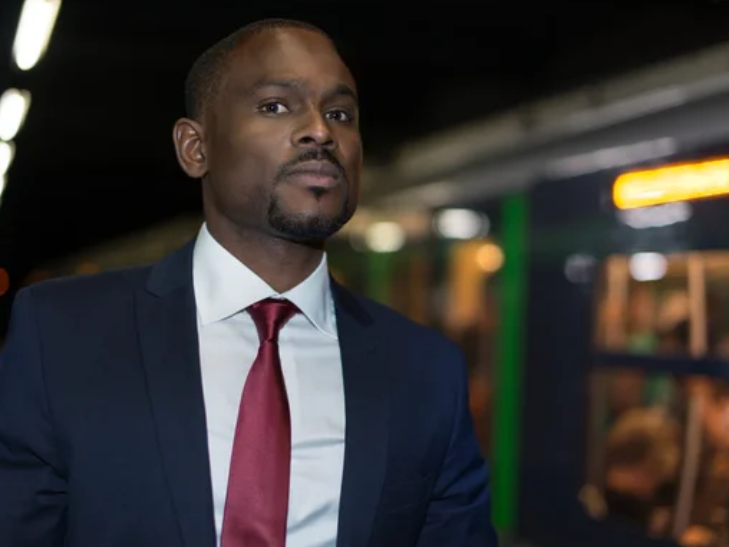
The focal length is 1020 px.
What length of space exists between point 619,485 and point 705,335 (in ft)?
2.71

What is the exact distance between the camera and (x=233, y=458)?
1233 mm

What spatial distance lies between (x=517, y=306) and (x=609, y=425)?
97cm

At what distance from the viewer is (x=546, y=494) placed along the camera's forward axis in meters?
4.56

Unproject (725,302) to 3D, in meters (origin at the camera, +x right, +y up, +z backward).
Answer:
(1.24, -0.10, -3.50)

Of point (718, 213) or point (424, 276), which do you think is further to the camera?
point (424, 276)

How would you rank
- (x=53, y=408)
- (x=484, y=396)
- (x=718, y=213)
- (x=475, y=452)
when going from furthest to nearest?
1. (x=484, y=396)
2. (x=718, y=213)
3. (x=475, y=452)
4. (x=53, y=408)

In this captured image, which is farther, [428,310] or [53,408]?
[428,310]

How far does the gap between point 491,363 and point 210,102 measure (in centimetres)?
394

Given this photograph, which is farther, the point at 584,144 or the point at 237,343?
the point at 584,144

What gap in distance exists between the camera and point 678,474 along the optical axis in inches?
145

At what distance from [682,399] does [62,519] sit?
9.54 ft

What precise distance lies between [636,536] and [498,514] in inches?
44.2

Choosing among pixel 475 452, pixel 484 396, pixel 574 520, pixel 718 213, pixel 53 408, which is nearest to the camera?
pixel 53 408

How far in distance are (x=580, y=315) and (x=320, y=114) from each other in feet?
11.0

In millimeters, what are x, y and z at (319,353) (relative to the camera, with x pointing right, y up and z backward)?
(-62, -110, -1386)

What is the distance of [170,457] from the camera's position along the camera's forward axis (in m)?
1.19

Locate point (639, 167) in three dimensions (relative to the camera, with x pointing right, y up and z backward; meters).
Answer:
(1.11, 0.43, -4.11)

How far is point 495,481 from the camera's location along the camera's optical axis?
502cm

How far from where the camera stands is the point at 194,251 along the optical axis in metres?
1.41

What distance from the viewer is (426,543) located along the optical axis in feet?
4.60

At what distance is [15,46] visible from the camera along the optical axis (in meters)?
5.55

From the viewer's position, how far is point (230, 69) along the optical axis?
132cm
